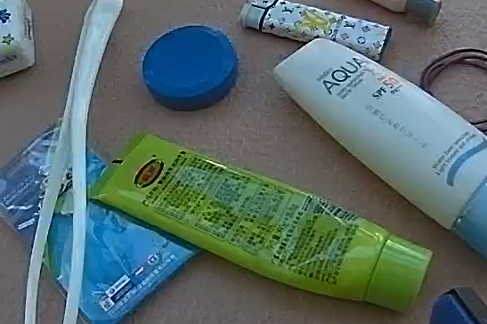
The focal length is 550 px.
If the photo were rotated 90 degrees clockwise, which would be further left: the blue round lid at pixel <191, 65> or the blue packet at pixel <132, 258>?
The blue packet
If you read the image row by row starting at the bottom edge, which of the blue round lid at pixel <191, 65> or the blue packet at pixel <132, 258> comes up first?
The blue packet
